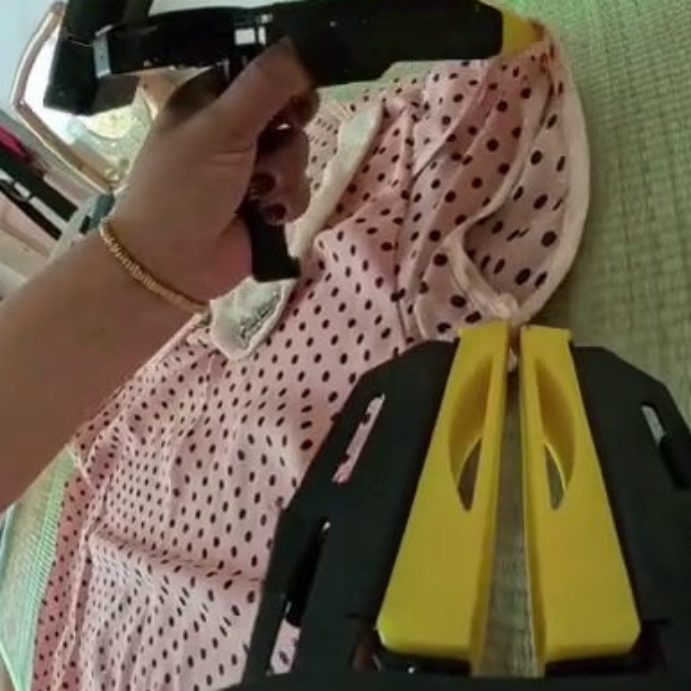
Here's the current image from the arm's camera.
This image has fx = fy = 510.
please estimate depth for the pink polka dot short sleeve located at [232, 437]
Give it in mm. Number only.
=> 378
does the camera sit more than 200 mm from the point at [367, 171]
=> yes
Which one is closer to the lens, the point at [408, 472] or the point at [586, 569], in this image?
=> point at [586, 569]
How far is the point at [318, 264] from me, looking through this camera in mm? Number only.
=> 386
